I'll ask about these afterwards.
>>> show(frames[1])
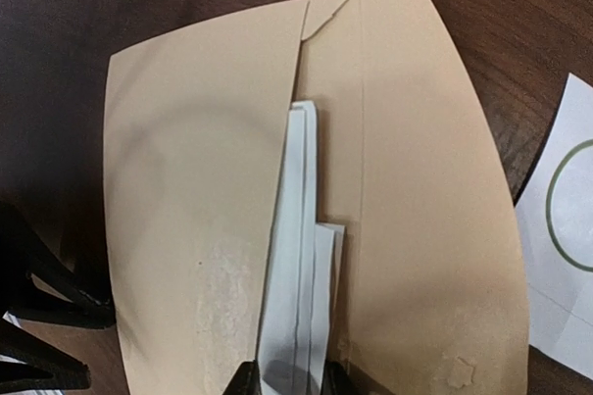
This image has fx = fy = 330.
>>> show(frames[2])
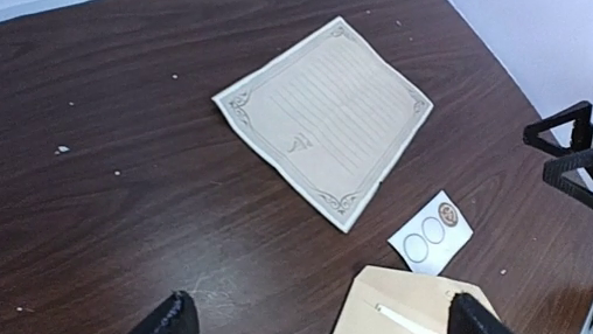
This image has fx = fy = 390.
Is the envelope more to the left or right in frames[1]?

right

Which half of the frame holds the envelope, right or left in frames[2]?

right

